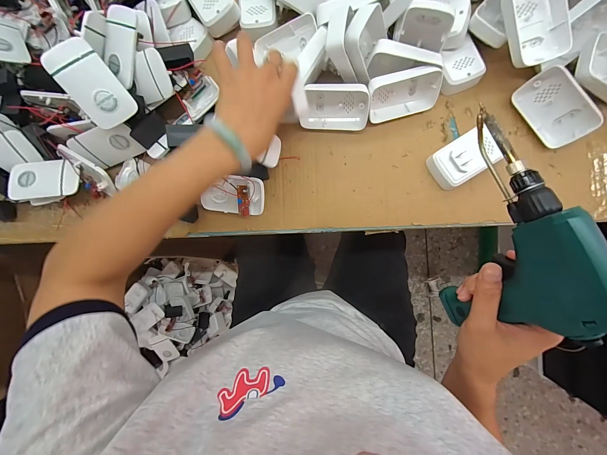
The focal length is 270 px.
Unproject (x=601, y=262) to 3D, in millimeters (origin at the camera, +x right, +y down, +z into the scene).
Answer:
(193, 23, 174)

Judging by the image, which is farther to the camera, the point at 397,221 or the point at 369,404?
the point at 397,221

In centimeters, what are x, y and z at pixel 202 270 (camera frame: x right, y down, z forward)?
(-33.1, 14.2, 87.9)

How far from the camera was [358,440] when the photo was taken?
203mm

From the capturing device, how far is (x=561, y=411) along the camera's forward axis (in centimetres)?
104.0

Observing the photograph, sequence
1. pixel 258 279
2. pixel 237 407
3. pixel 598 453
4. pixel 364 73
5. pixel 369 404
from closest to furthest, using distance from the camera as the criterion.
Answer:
pixel 237 407 < pixel 369 404 < pixel 364 73 < pixel 258 279 < pixel 598 453

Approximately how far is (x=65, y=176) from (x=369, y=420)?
1.659 ft

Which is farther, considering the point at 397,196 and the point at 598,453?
the point at 598,453

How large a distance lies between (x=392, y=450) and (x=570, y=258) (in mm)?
189

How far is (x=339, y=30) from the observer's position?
1.052 ft

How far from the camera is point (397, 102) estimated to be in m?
0.390

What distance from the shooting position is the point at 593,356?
64.7cm

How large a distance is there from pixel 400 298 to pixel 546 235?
418mm

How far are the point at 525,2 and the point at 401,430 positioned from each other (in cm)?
49.7

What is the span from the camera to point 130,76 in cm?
36.0

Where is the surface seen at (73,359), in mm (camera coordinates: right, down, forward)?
(-172, 99, 200)

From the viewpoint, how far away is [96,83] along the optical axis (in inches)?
13.41

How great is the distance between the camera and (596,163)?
36.7cm

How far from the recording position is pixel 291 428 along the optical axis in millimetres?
206

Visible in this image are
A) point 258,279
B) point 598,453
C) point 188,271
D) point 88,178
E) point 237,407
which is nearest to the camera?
point 237,407

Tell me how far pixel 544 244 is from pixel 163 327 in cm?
87.9

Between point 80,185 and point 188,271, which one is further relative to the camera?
point 188,271

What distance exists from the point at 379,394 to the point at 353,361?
0.037 metres
